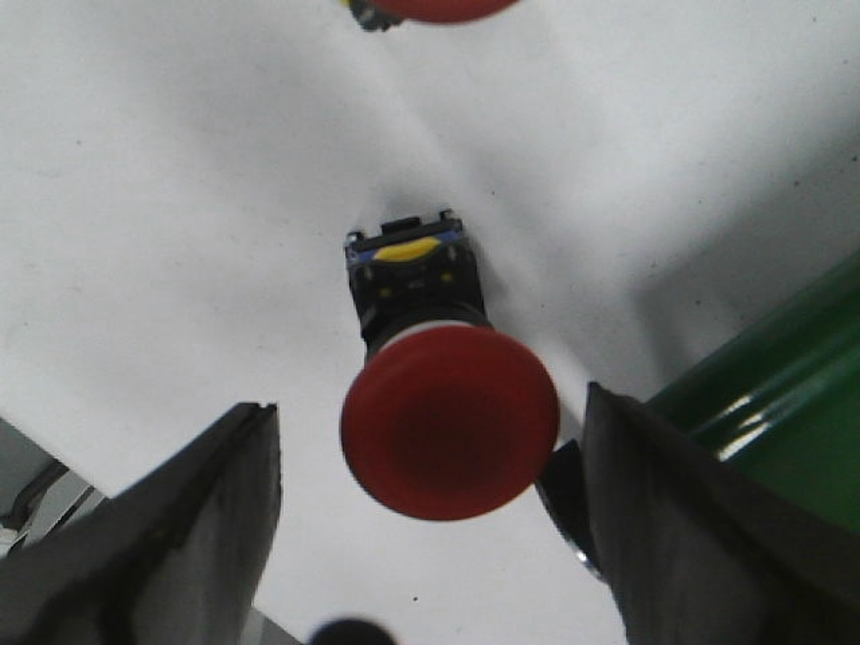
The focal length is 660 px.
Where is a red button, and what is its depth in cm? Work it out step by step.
Pixel: (449, 422)
Opposite edges: (341, 423), (558, 423)
Apparent span = 558 − 341 = 217 px
True span ≈ 3.7 cm
Distance = focal length × true span ÷ apparent span = 660 × 3.7 ÷ 217 = 11.3 cm
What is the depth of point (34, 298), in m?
0.17
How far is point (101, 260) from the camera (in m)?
0.17
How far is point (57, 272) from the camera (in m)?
0.17
